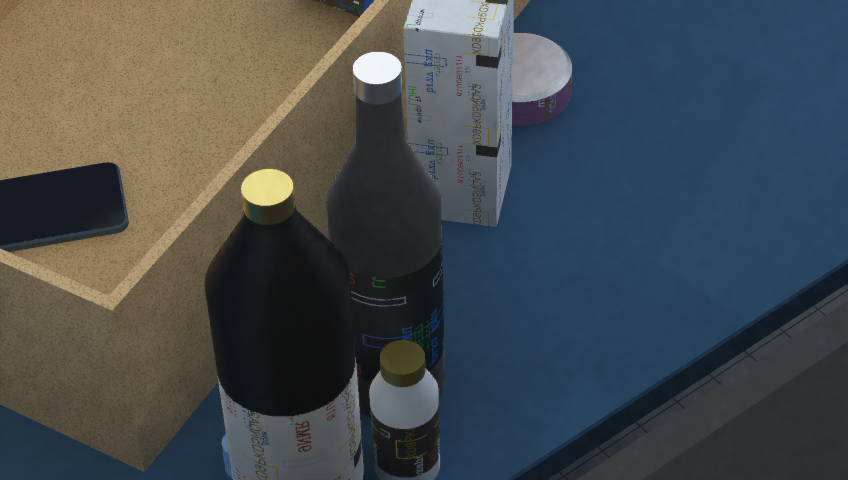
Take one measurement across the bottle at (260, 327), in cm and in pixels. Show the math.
Physical size ≈ 8.5 cm
Endpoints: (211, 331), (352, 321)
Size in pixels = sqrt((352 - 211)^2 + (331 - 321)^2) = 141 px
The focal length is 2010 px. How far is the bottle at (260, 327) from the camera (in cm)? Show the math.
Distance = focal length * physical size / size in pixels = 2010 * 8.5 / 141 = 121.2 cm
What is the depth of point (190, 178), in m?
1.604
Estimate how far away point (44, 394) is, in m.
1.406
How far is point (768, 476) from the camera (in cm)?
108.0
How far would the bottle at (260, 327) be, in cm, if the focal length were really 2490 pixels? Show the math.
Distance = focal length * physical size / size in pixels = 2490 * 8.5 / 141 = 150.1 cm
